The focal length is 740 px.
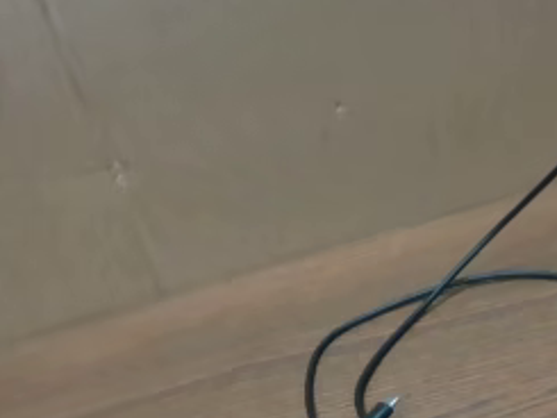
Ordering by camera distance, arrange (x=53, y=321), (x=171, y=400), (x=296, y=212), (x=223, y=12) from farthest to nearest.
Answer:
(x=53, y=321), (x=296, y=212), (x=223, y=12), (x=171, y=400)

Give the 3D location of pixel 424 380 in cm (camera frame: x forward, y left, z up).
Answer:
(42.2, -8.5, -10.0)

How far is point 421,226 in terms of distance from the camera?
62.1cm

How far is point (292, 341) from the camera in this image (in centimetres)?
51.2

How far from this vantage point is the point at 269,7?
0.577 metres

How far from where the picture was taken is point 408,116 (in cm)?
60.1

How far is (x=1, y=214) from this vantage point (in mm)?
643

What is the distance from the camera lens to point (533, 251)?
0.520 meters

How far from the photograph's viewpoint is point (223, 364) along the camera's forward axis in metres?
0.511

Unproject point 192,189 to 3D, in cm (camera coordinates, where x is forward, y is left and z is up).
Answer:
(62.8, 7.2, 1.5)

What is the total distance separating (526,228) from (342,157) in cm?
15.8

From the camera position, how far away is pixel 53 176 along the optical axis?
2.066 ft

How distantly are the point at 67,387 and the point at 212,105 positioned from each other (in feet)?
0.817

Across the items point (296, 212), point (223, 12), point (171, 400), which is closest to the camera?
point (171, 400)

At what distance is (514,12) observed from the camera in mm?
570

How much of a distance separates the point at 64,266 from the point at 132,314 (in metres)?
0.076

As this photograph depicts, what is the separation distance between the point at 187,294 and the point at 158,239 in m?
0.054

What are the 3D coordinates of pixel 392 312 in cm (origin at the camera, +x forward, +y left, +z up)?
(50.5, -7.9, -7.2)

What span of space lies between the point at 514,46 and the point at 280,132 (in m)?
0.195

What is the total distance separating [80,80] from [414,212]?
0.294 meters

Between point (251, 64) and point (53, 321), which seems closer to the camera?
point (251, 64)

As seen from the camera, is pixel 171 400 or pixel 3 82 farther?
pixel 3 82

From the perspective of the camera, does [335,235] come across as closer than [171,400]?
No
